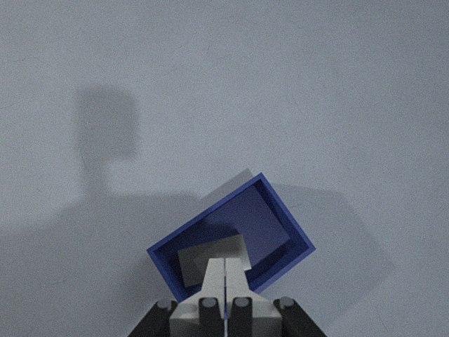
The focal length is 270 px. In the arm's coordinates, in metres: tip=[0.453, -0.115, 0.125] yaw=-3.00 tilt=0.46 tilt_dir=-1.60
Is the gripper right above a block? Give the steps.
Block: pixel (202, 253)
Going straight down, the gripper lands at: (214, 254)
Gap right in the picture ≈ -0.011 m
Gap up in the picture ≈ 0.001 m
Picture right, in the arm's axes = (cos(yaw), sin(yaw)) = (cos(-3.00), sin(-3.00)) = (-0.990, -0.141)
Picture up, in the arm's axes = (-sin(yaw), cos(yaw)) = (0.141, -0.990)
Move = gap right × picture right + gap up × picture up = -0.011 × (-0.990, -0.141) + 0.001 × (0.141, -0.990) = (0.011, 0.001) m
Target = tip + move = (0.453, -0.115) + (0.011, 0.001) = (0.464, -0.114) m
Length of the move = √(0.011² + 0.001²) = 0.011 m
Lined up (within 0.02 m)? 0.011 < 0.02, so yes
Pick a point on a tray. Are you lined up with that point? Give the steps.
Tray: pixel (259, 229)
Going straight down, the gripper lands at: (214, 254)
Gap right in the picture ≈ 0.042 m
Gap up in the picture ≈ 0.020 m
Picture right, in the arm's axes = (cos(yaw), sin(yaw)) = (cos(-3.00), sin(-3.00)) = (-0.990, -0.141)
Picture up, in the arm's axes = (-sin(yaw), cos(yaw)) = (0.141, -0.990)
Move = gap right × picture right + gap up × picture up = 0.042 × (-0.990, -0.141) + 0.020 × (0.141, -0.990) = (-0.039, -0.026) m
Target = tip + move = (0.453, -0.115) + (-0.039, -0.026) = (0.414, -0.141) m
Length of the move = √((-0.039)² + (-0.026)²) = 0.047 m
Lined up (within 0.02 m)? 0.047 ≥ 0.02, so no
